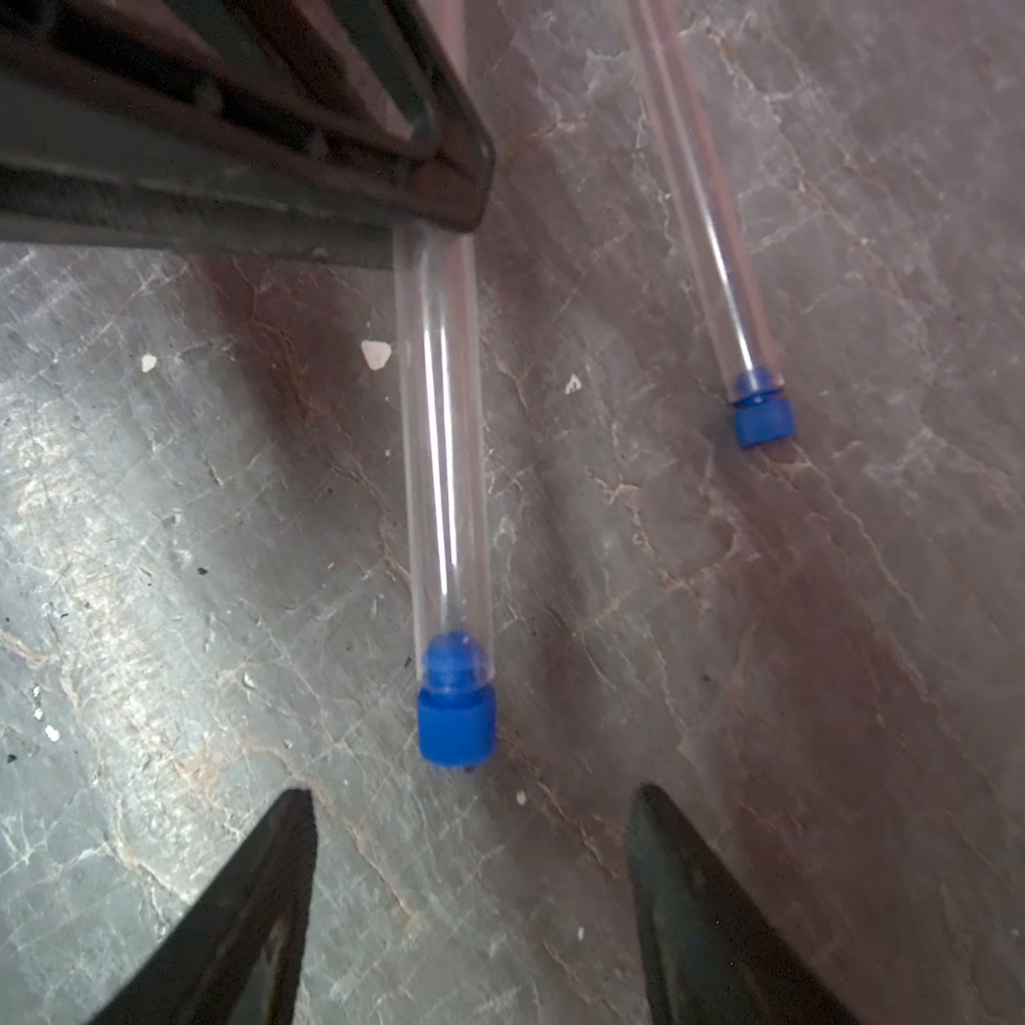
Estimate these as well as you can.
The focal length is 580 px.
Question: Can the hand, opened 1.4 inches, get around the blue stopper @ (x=459, y=695)?
A: No
B: Yes
Answer: B

Question: For this image, determine the depth of the blue stopper @ (x=459, y=695).
A: 4.3 inches
B: 2.0 inches
Answer: A

